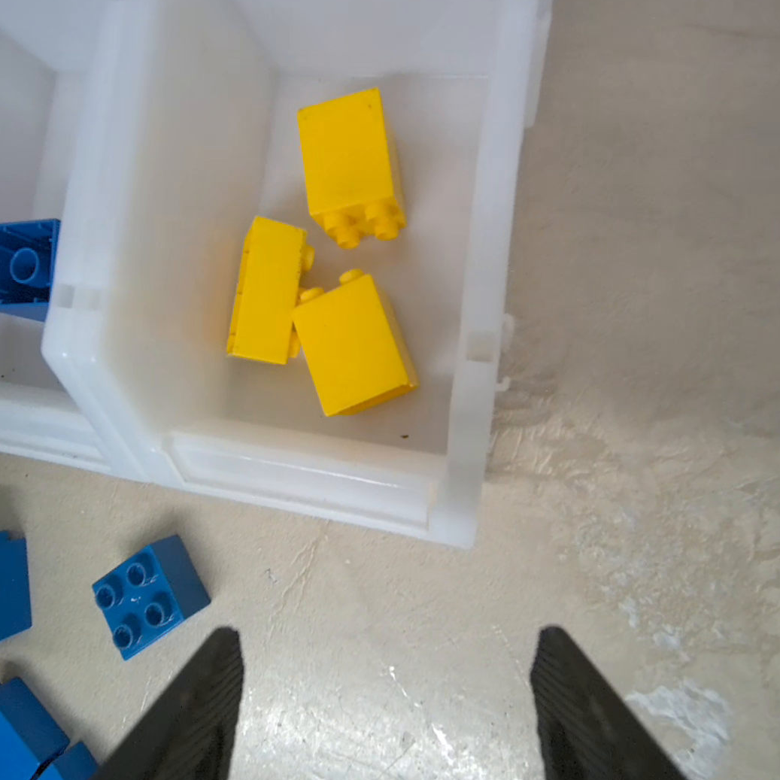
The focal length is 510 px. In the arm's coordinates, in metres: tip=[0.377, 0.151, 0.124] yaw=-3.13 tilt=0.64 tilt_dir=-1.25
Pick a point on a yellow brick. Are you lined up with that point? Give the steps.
Yellow brick: pixel (348, 153)
Spot straight below the gripper: (445, 549)
Error right in the picture ≈ -0.027 m
Error up in the picture ≈ 0.136 m
Picture right, in the arm's axes = (cos(yaw), sin(yaw)) = (cos(-3.13), sin(-3.13)) = (-1.000, -0.012)
Picture up, in the arm's axes = (-sin(yaw), cos(yaw)) = (0.012, -1.000)
Move = error right × picture right + error up × picture up = -0.027 × (-1.000, -0.012) + 0.136 × (0.012, -1.000) = (0.029, -0.136) m
Target = tip + move = (0.377, 0.151) + (0.029, -0.136) = (0.406, 0.015) m
Distance to move = √(0.029² + (-0.136)²) = 0.139 m
Lined up (within 0.02 m)? 0.139 ≥ 0.02, so no
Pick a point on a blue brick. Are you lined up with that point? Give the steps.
Blue brick: pixel (22, 244)
Spot straight below the gripper: (445, 549)
Error right in the picture ≈ -0.169 m
Error up in the picture ≈ 0.117 m
Picture right, in the arm's axes = (cos(yaw), sin(yaw)) = (cos(-3.13), sin(-3.13)) = (-1.000, -0.012)
Picture up, in the arm's axes = (-sin(yaw), cos(yaw)) = (0.012, -1.000)
Move = error right × picture right + error up × picture up = -0.169 × (-1.000, -0.012) + 0.117 × (0.012, -1.000) = (0.170, -0.115) m
Target = tip + move = (0.377, 0.151) + (0.170, -0.115) = (0.547, 0.036) m
Distance to move = √(0.170² + (-0.115)²) = 0.205 m
Lined up (within 0.02 m)? 0.205 ≥ 0.02, so no
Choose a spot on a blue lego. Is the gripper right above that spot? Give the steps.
Blue lego: pixel (153, 595)
Spot straight below the gripper: (445, 549)
Error right in the picture ≈ -0.117 m
Error up in the picture ≈ -0.018 m
Picture right, in the arm's axes = (cos(yaw), sin(yaw)) = (cos(-3.13), sin(-3.13)) = (-1.000, -0.012)
Picture up, in the arm's axes = (-sin(yaw), cos(yaw)) = (0.012, -1.000)
Move = error right × picture right + error up × picture up = -0.117 × (-1.000, -0.012) + (-0.018) × (0.012, -1.000) = (0.117, 0.019) m
Target = tip + move = (0.377, 0.151) + (0.117, 0.019) = (0.494, 0.170) m
Distance to move = √(0.117² + 0.019²) = 0.119 m
Lined up (within 0.02 m)? 0.119 ≥ 0.02, so no
